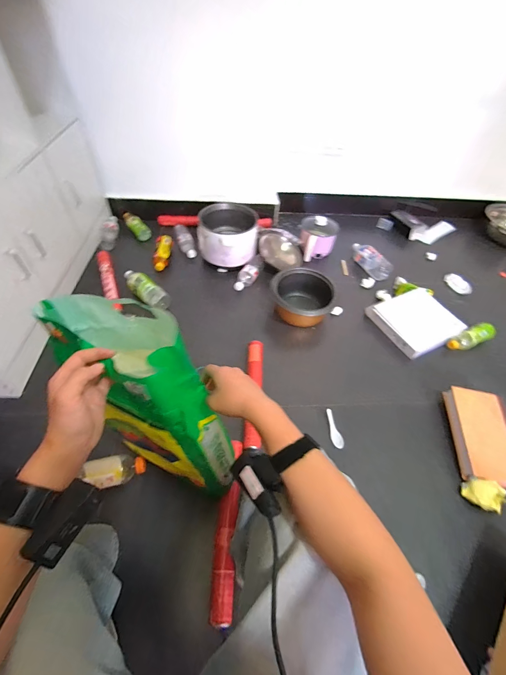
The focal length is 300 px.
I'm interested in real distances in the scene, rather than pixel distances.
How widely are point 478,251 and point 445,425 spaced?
1.252 m

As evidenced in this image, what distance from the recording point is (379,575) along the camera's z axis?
0.845 feet

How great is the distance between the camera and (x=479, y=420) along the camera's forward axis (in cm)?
92.8

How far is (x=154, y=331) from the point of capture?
0.505 metres

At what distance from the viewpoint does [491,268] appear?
5.395 feet

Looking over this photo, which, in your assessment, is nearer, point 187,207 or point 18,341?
point 18,341

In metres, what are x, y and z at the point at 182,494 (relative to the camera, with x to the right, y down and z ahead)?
(-0.180, 0.399, 0.762)

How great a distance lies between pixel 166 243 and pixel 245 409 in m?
1.155

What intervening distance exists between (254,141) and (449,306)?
4.371ft

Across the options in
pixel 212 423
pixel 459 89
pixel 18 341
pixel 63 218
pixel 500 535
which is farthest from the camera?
pixel 459 89

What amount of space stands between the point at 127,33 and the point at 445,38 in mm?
1447

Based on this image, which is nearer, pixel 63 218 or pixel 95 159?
pixel 63 218

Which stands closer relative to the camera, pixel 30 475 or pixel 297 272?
pixel 30 475

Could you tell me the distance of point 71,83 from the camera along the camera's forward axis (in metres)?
1.132

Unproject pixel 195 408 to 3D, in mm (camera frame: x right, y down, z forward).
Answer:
(-87, 106, 451)

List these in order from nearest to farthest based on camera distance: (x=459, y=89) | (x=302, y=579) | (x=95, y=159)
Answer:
(x=302, y=579)
(x=95, y=159)
(x=459, y=89)

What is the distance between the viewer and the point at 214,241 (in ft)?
4.042

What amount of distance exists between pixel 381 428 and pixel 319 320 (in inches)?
17.09

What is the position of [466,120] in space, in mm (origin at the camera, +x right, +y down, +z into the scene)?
(1095, -1110, 1537)

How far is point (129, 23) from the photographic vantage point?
116.7 centimetres

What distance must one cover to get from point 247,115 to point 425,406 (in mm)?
1626

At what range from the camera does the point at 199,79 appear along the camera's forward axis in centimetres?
141.0

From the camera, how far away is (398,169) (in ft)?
5.643
